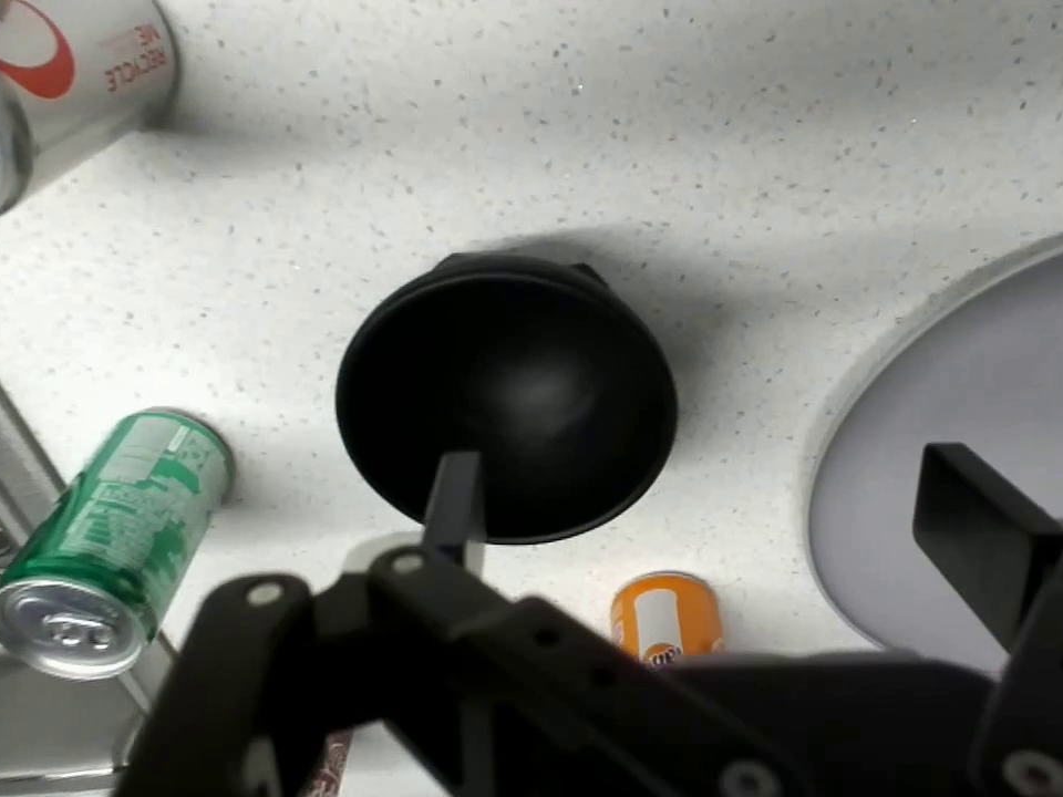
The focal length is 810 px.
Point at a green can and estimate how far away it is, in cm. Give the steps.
Pixel: (81, 599)
Edge pixels: (58, 501), (176, 589)
Size in the image = sqrt((176 - 58)**2 + (589 - 501)**2) = 147 px
Physical size ~ 5.6 cm
Distance from the camera = focal length * physical size / size in the image = 810 * 5.6 / 147 = 30.9 cm
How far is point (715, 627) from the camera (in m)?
0.40
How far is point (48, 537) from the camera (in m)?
0.30
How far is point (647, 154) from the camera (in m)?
0.30
